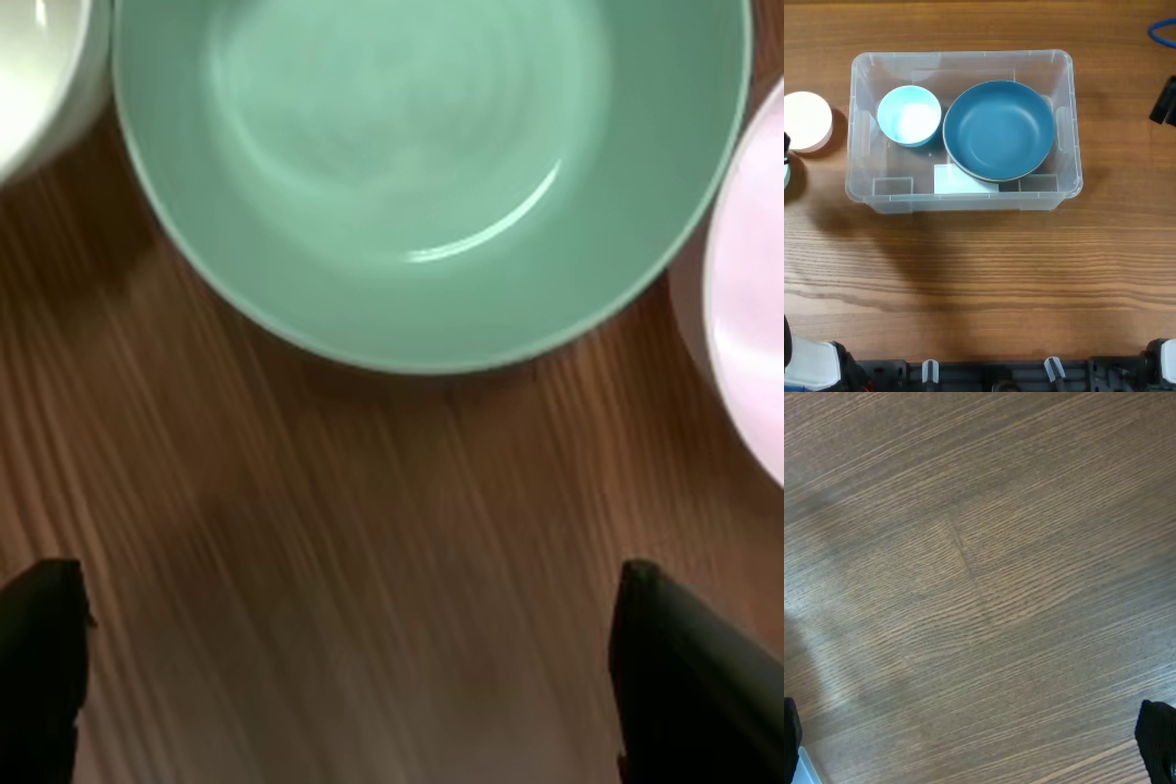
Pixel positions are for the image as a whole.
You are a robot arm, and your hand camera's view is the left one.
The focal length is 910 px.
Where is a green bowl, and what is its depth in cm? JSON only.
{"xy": [433, 59], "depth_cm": 21.3}
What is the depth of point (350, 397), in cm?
22.5
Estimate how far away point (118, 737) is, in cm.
23.4
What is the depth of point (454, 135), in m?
0.22
